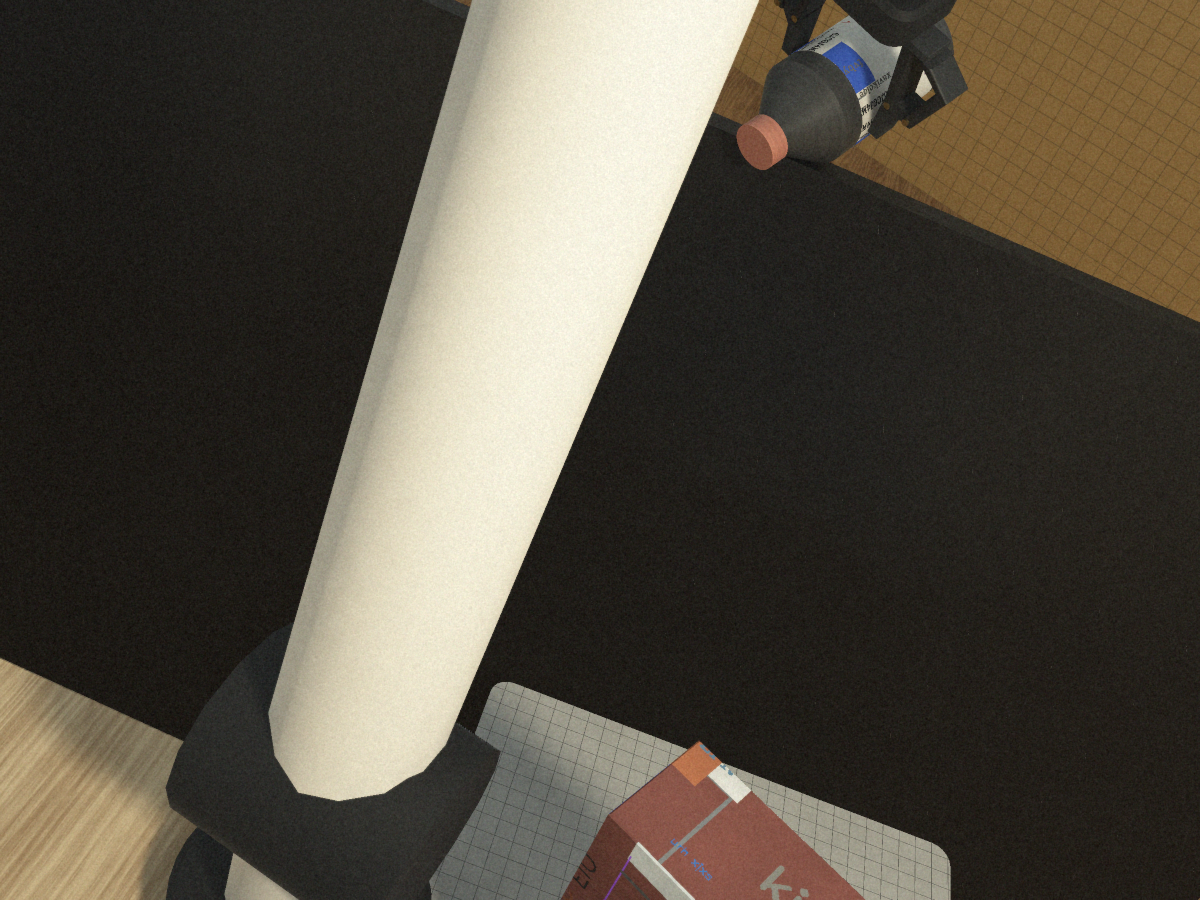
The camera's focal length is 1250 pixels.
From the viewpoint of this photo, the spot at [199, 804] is 0.55 metres away.
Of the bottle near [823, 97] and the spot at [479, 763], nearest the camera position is the spot at [479, 763].
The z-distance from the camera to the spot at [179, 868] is 0.64 metres.
